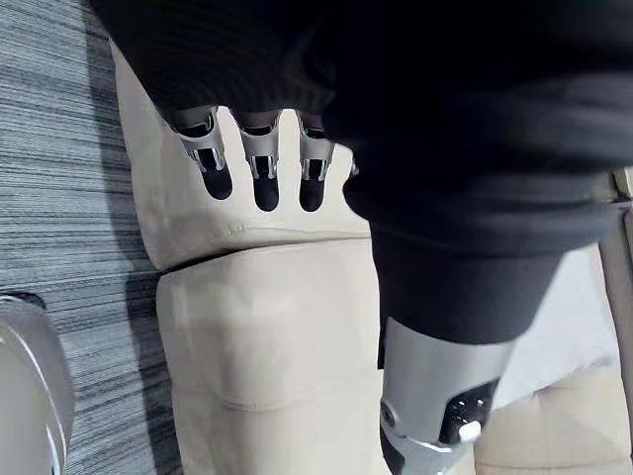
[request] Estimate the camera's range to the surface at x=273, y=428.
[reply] The camera is separated from the surface at x=273, y=428 by 32.9 cm.
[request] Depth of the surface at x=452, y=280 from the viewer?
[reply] The camera sees the surface at x=452, y=280 at a depth of 6.4 cm.
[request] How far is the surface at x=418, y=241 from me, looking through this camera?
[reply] From the look of it, the surface at x=418, y=241 is 6.2 cm from the camera.
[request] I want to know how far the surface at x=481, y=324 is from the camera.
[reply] From the look of it, the surface at x=481, y=324 is 6.7 cm from the camera.
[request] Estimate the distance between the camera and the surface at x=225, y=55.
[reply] The distance from the camera to the surface at x=225, y=55 comes out to 6.3 cm.
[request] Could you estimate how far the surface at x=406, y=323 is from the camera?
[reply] Seen from the camera, the surface at x=406, y=323 lies at a depth of 7.3 cm.
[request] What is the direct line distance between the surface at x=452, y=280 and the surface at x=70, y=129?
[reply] The direct distance between the surface at x=452, y=280 and the surface at x=70, y=129 works out to 66.3 cm.
